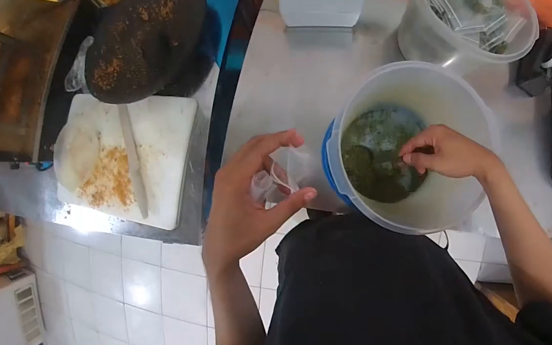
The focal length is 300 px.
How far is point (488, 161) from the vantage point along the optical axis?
329 millimetres

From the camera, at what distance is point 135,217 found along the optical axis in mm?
670

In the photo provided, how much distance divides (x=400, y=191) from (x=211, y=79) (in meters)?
0.502

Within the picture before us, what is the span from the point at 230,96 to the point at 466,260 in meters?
1.431

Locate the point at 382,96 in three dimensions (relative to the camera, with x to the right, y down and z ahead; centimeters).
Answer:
(21.7, -16.8, 60.3)

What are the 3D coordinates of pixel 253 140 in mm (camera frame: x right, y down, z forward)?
(-23, -32, 307)

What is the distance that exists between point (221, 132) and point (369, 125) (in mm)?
323

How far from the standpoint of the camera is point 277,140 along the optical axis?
303 mm

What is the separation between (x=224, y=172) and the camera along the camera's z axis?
31.2 centimetres

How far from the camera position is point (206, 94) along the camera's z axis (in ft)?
2.222

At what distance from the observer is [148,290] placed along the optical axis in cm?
156.6

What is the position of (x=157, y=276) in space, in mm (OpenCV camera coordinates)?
(-719, 554, 1579)

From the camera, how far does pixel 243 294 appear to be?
362mm

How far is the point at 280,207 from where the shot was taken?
0.310 m

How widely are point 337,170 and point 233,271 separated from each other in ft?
0.636

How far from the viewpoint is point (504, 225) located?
1.019ft
